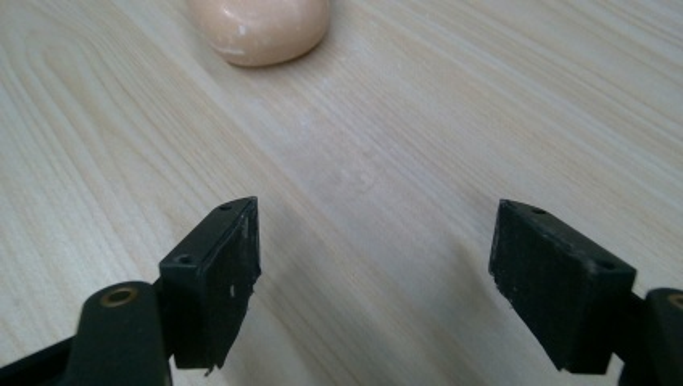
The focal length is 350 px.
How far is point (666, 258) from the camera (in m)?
0.112
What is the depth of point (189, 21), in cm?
15.9
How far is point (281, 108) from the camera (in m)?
0.139
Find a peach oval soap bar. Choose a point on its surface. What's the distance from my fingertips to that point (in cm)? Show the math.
Where the fingertips would meet: pixel (368, 213), depth ≈ 11.2 cm
Peach oval soap bar: pixel (263, 28), depth ≈ 12.8 cm
Ahead = object depth - fingertip depth = 12.8 - 11.2 = 1.6 cm
Right of the fingertips ≈ -3.7 cm
Down from the fingertips ≈ -6.7 cm
Distance = √(ahead² + right² + down²) = √(1.6² + (-3.7)² + (-6.7)²) = 7.8 cm
